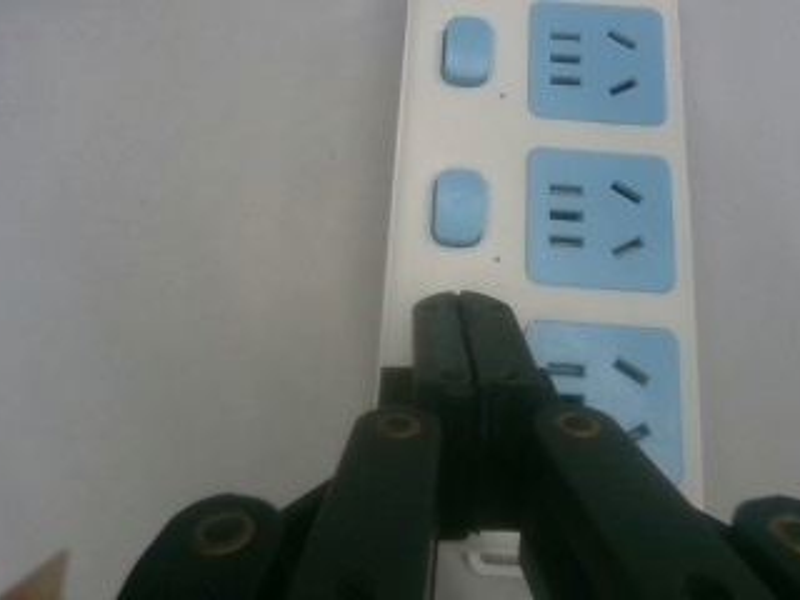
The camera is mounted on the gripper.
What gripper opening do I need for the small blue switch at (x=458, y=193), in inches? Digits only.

0.5

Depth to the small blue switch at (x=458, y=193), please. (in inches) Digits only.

4.9

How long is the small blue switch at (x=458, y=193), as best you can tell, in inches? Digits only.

0.7

